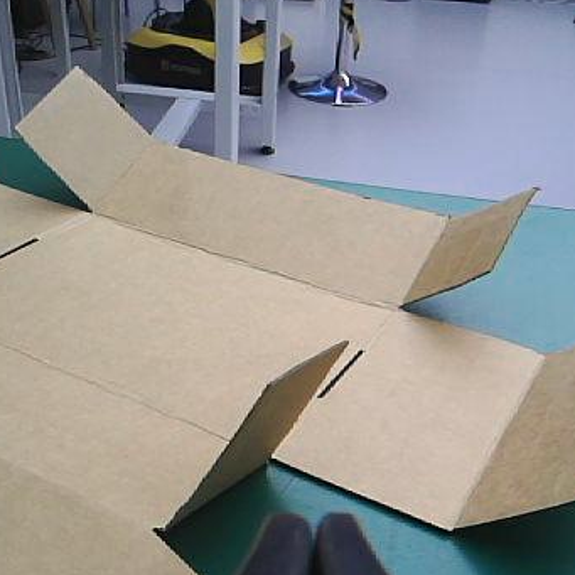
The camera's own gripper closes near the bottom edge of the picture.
lateral correction for the box at (154, 326) ... left
the box at (154, 326) forward distance from tips along the gripper's axis ... 40.6 cm
